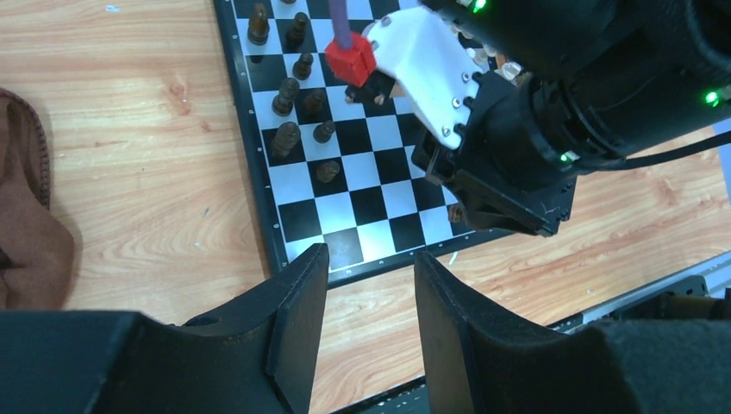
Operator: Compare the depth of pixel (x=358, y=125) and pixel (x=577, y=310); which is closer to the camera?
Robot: Pixel (x=358, y=125)
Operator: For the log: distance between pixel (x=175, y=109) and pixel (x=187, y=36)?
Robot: 6.4 cm
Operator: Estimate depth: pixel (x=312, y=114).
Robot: 32.3 cm
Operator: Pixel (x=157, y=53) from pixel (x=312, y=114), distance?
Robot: 13.0 cm
